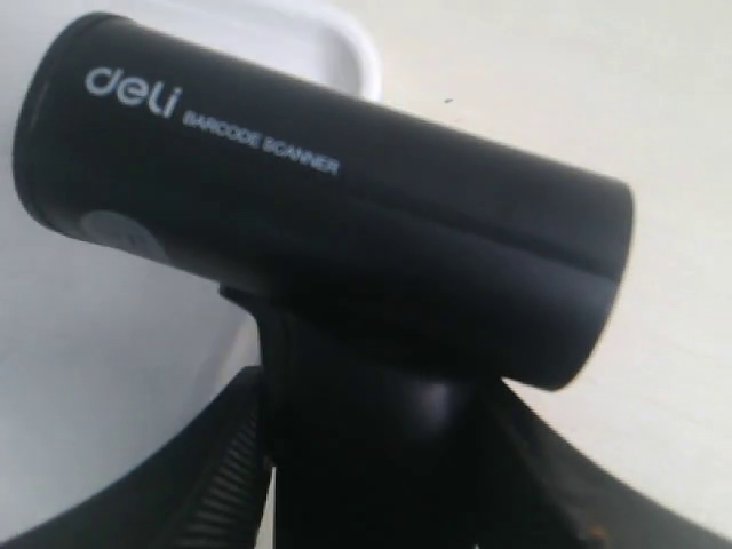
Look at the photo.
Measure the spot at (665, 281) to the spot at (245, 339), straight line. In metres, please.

about 0.135 m

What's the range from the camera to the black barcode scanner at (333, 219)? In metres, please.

about 0.087 m

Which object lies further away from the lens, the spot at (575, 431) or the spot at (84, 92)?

the spot at (575, 431)

